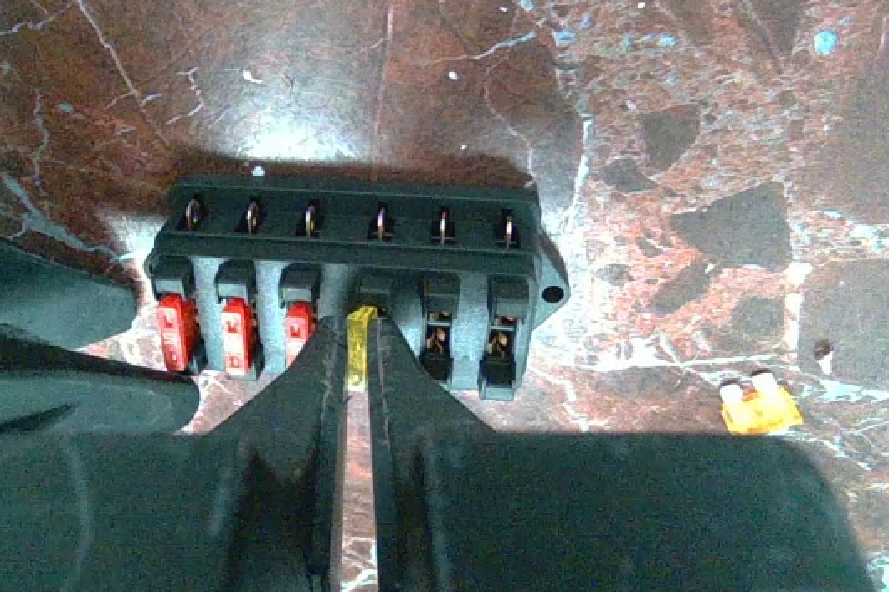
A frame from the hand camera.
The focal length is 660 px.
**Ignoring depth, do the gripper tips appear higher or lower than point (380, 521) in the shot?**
higher

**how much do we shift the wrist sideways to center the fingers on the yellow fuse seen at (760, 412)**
right 4.6 in

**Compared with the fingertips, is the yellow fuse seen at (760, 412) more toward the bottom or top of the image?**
bottom

